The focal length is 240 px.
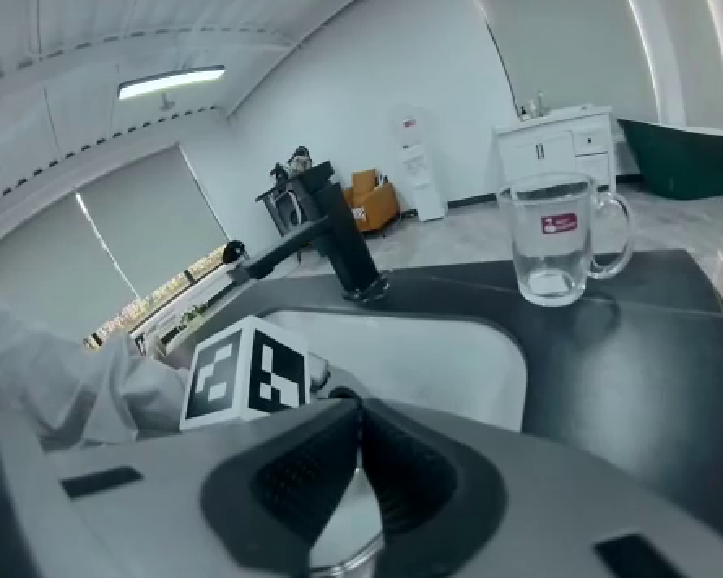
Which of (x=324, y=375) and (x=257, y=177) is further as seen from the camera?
(x=257, y=177)

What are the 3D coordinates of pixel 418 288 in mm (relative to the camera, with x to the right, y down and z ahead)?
(68, -1, 290)

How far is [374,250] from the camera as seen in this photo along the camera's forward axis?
2581mm

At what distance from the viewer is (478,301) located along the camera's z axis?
0.23 m

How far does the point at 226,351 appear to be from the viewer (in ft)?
0.47

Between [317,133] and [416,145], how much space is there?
1.49m

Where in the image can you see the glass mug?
(566, 244)

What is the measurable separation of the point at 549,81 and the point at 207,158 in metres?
4.68

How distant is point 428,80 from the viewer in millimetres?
2018

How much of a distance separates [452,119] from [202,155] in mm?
3730

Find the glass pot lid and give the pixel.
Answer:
[327, 572]

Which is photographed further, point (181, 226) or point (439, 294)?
point (181, 226)

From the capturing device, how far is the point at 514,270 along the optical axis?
241 millimetres

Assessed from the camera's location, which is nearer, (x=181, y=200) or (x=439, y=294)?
(x=439, y=294)

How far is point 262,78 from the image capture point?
2.68m

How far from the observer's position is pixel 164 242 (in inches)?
119.25

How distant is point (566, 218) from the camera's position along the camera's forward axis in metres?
0.14

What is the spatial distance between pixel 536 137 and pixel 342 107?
223.6 cm

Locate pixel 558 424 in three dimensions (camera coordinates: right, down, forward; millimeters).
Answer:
(124, 87, 120)
